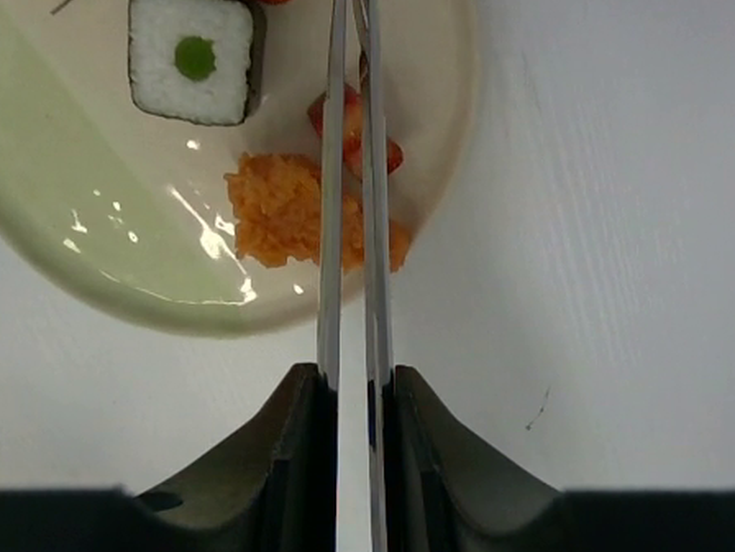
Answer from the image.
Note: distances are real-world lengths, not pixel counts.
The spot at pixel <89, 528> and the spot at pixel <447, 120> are 220 millimetres apart.
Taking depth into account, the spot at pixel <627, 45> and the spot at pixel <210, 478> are 219 millimetres apart.
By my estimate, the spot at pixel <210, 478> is 81 millimetres from the camera.
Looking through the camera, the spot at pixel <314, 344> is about 285 millimetres away.
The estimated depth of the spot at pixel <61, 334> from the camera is 290 millimetres.
